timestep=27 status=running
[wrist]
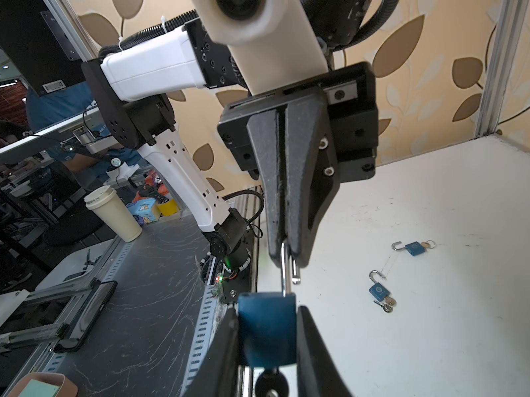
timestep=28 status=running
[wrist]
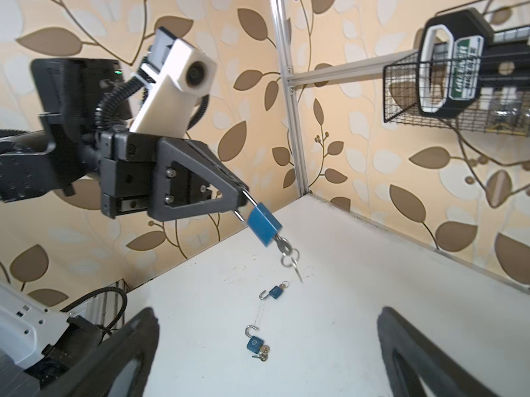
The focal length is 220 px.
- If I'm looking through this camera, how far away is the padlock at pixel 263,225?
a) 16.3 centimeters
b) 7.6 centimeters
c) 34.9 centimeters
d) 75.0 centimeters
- a) 16.3 centimeters
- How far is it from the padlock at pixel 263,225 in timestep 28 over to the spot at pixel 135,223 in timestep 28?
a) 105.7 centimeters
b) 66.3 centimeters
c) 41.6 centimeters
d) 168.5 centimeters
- b) 66.3 centimeters
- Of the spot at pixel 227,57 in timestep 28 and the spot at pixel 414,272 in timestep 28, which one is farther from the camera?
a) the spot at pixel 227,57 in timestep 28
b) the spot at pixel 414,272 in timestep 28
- a) the spot at pixel 227,57 in timestep 28
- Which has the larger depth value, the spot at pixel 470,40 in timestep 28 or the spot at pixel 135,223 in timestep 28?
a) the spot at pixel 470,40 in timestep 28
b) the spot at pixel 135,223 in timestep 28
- b) the spot at pixel 135,223 in timestep 28
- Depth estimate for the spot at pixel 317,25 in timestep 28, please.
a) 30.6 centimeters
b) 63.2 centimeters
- b) 63.2 centimeters
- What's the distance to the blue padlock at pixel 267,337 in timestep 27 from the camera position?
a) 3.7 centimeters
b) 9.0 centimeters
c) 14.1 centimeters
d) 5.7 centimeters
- b) 9.0 centimeters
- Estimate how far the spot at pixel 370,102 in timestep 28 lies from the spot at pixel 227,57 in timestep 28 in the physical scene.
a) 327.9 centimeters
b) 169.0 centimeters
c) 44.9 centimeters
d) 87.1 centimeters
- c) 44.9 centimeters
